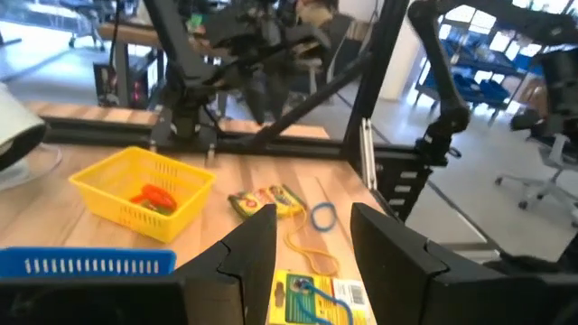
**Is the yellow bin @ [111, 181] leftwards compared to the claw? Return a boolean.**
True

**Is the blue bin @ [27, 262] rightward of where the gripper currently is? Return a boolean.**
False

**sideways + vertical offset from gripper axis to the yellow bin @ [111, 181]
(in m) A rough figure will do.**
0.27 meters left, 0.11 meters down.

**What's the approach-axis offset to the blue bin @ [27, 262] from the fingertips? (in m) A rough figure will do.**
0.13 meters.

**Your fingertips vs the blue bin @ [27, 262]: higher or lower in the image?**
Higher.

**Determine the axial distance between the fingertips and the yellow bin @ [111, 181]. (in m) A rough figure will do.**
0.29 meters.

